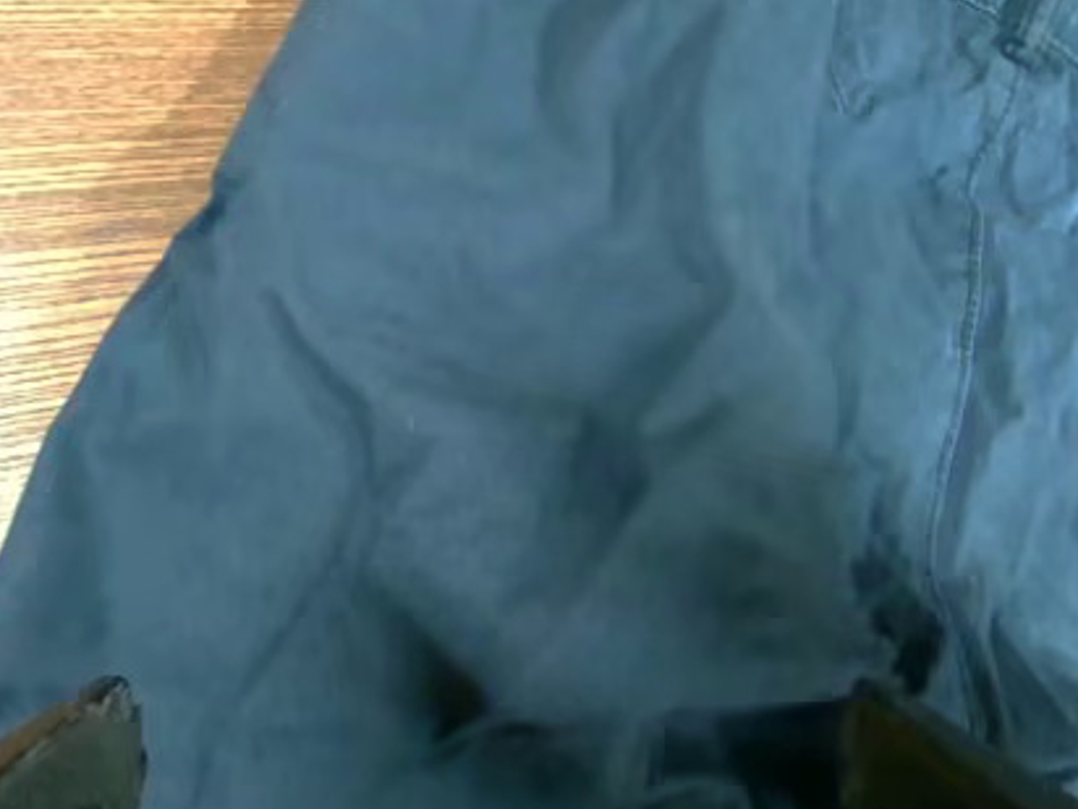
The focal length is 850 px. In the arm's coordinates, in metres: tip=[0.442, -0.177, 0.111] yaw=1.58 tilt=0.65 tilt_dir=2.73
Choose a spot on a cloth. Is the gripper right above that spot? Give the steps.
Cloth: at (715, 357)
Where the gripper would land: (352, 615)
Error right in the image ≈ 0.094 m
Error up in the image ≈ 0.067 m
Image right, in the arm's axes = (cos(yaw), sin(yaw)) = (cos(1.58), sin(1.58)) = (-0.009, 1.000)
Image up, in the arm's axes = (-sin(yaw), cos(yaw)) = (-1.000, -0.009)
Move = error right × image right + error up × image up = 0.094 × (-0.009, 1.000) + 0.067 × (-1.000, -0.009) = (-0.068, 0.093) m
Target = tip + move = (0.442, -0.177) + (-0.068, 0.093) = (0.374, -0.084) m
Length of the move = √((-0.068)² + 0.093²) = 0.115 m
Lined up (within 0.02 m)? 0.115 ≥ 0.02, so no
